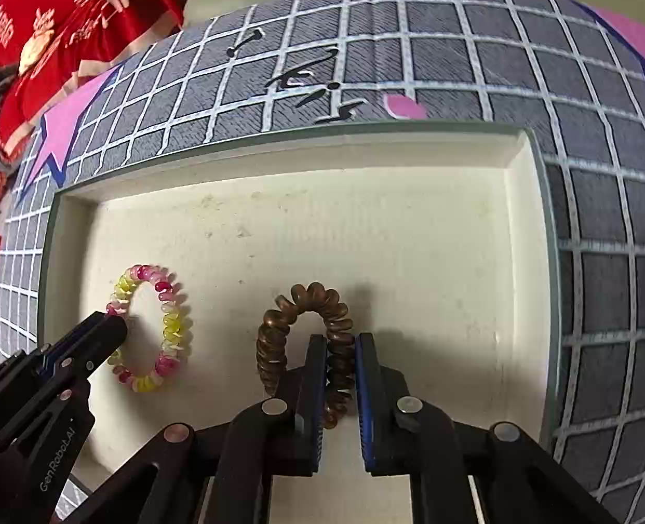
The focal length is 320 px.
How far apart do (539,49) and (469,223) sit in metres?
0.14

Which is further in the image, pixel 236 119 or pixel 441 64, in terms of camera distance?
pixel 236 119

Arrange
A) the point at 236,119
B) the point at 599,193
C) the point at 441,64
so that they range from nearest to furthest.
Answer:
the point at 599,193 < the point at 441,64 < the point at 236,119

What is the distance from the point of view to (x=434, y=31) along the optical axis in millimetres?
151

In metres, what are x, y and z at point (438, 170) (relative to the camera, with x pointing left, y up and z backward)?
(-0.053, 0.043, -0.137)

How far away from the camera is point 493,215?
12.7 cm

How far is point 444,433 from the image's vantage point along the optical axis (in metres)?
0.06

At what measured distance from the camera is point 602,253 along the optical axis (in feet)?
0.36

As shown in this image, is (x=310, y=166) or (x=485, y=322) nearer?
(x=485, y=322)

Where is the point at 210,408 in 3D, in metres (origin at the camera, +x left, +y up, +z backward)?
(0.058, -0.074, -0.145)

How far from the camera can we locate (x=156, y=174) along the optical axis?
6.52 inches

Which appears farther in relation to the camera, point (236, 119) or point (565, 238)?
point (236, 119)

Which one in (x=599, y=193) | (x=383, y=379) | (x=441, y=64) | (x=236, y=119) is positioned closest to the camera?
(x=383, y=379)

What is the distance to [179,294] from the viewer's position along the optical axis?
15.9 cm

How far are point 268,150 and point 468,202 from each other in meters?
0.10

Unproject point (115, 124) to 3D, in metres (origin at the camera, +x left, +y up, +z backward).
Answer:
(0.182, 0.119, -0.217)

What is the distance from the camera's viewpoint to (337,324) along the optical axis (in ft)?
0.41

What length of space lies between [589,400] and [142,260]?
25.3 cm

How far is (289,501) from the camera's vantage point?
12.7 centimetres

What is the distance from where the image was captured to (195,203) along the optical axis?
0.17 m

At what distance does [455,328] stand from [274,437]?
0.09 meters

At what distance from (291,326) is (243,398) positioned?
44 millimetres

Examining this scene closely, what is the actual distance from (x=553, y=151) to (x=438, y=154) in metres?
0.07
